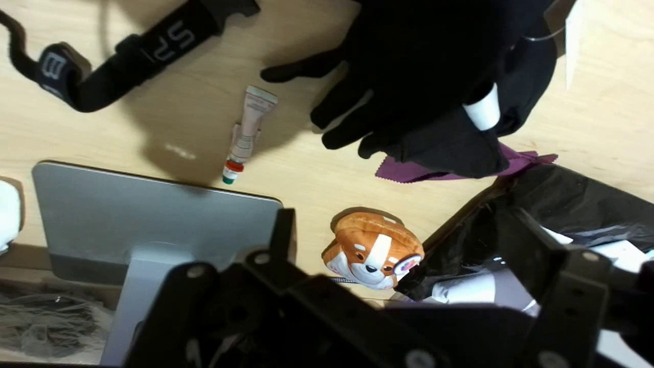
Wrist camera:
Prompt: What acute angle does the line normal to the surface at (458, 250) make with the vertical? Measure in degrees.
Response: 21

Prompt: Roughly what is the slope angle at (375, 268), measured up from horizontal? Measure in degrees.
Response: 14

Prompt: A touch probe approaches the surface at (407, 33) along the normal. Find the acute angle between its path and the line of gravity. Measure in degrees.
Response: 41

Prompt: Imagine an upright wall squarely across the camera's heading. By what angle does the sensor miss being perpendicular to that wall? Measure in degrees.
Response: 45

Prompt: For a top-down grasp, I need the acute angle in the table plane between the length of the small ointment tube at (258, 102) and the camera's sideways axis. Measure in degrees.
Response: 59

